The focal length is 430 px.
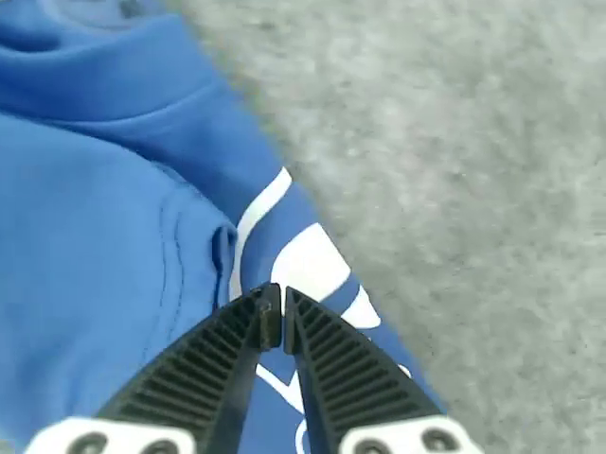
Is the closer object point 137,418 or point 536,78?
point 137,418

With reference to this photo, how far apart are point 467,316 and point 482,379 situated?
1.08 inches

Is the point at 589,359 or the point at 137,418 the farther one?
the point at 589,359

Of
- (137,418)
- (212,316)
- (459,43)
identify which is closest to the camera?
(137,418)

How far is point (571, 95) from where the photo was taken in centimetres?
14.1

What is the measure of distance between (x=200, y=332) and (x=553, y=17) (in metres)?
0.14

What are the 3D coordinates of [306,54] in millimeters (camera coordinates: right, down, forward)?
(-2, -52, 129)

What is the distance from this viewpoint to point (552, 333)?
0.16 meters

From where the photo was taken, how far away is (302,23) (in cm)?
12.6

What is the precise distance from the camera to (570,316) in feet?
0.53

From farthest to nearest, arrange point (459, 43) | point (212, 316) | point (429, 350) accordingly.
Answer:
point (429, 350), point (459, 43), point (212, 316)

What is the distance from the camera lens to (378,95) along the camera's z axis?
0.13 m

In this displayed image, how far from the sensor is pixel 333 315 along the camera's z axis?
0.384 feet

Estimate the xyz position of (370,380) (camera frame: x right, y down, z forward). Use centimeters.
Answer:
(1.3, 3.3, 9.3)

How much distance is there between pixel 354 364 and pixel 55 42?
0.12 m

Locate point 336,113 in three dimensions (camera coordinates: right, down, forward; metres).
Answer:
(0.008, -0.035, 0.133)

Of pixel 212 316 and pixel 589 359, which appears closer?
pixel 212 316

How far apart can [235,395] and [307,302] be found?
0.04 m

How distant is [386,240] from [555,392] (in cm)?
9.5

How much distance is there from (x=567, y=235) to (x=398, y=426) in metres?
0.11

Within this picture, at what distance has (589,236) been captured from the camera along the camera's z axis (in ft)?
0.51

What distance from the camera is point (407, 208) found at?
0.14 meters

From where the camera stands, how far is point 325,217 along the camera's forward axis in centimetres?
14.0
